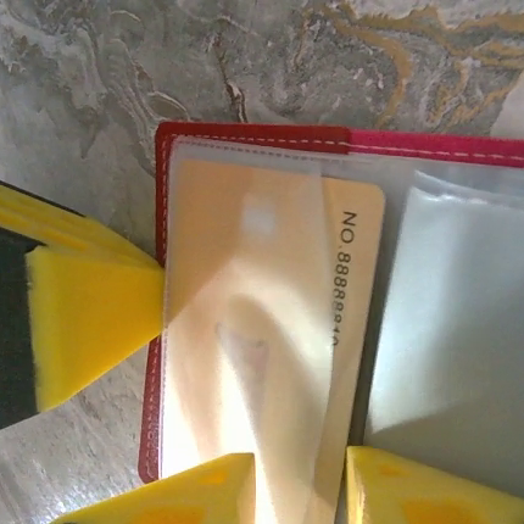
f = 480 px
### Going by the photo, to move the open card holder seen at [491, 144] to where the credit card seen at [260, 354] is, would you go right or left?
Left.

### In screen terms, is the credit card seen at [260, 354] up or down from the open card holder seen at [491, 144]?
Down.

